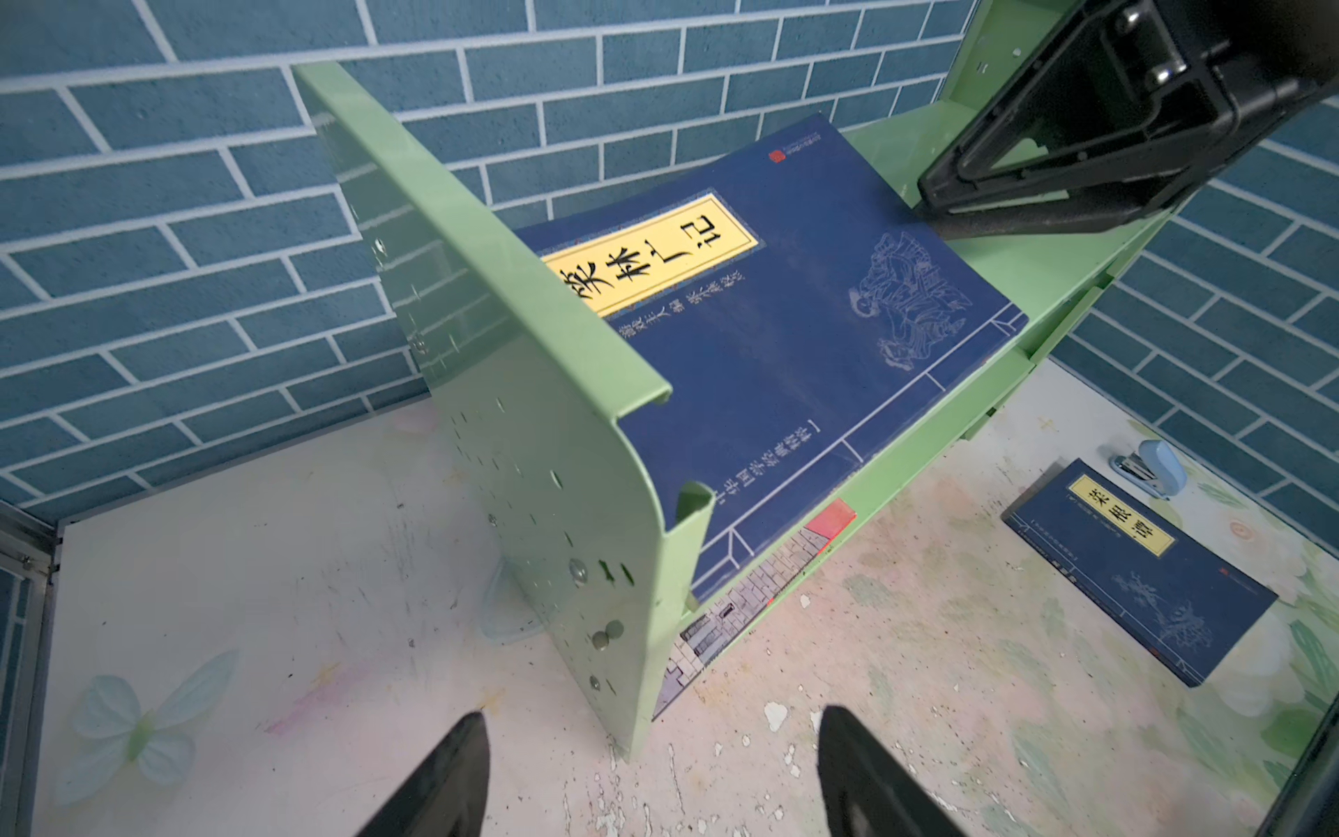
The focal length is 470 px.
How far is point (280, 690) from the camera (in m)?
0.372
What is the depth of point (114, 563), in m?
0.421
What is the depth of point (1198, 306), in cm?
57.3
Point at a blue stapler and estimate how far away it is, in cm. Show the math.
Pixel: (1151, 469)
Opposite edges: (1137, 449), (1164, 498)
Size in pixels = √((1164 − 1137)² + (498 − 449)²) = 56 px
True size ≈ 6.0 cm
Distance = focal length × true size ÷ size in pixels = 470 × 6.0 ÷ 56 = 50.4 cm
